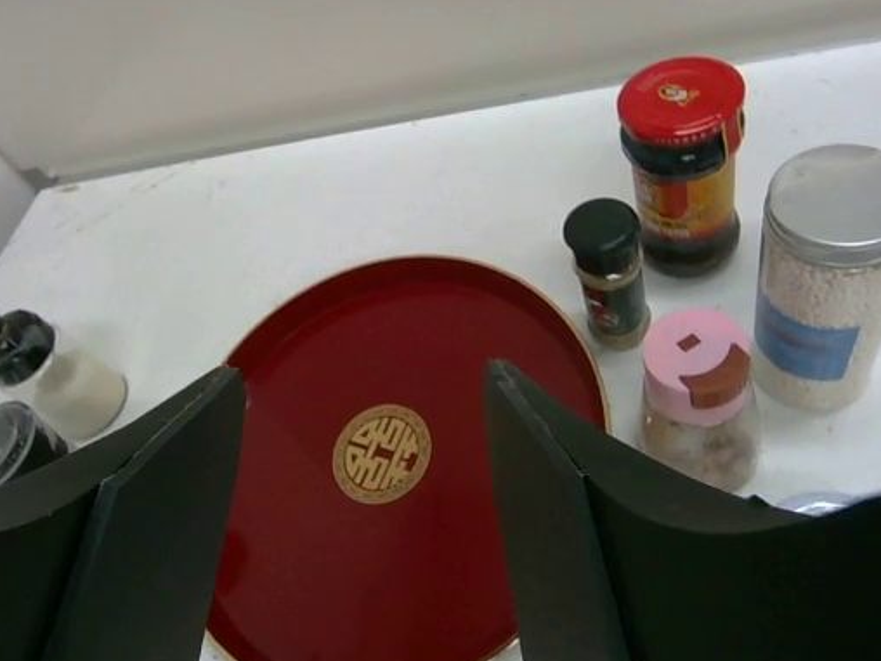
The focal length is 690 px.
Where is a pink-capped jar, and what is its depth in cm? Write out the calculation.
Position in the image: (699, 431)
Edges: (644, 398), (753, 400)
Apparent size = sqrt((753 - 644)**2 + (400 - 398)**2) = 109 px
Actual size ~ 5.0 cm
Distance from the camera = focal length * actual size / apparent size = 690 * 5.0 / 109 = 31.7 cm
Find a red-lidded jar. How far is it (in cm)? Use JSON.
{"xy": [680, 110], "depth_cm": 36.8}
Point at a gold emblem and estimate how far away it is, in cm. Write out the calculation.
Position in the image: (384, 450)
Edges: (382, 405), (382, 502)
Apparent size = 502 - 405 = 97 px
Actual size ~ 6.8 cm
Distance from the camera = focal length * actual size / apparent size = 690 * 6.8 / 97 = 48.4 cm
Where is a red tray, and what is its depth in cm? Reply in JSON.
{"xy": [365, 583], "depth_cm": 40.8}
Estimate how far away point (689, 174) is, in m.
0.382
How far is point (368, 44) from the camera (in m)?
0.646
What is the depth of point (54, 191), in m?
0.851
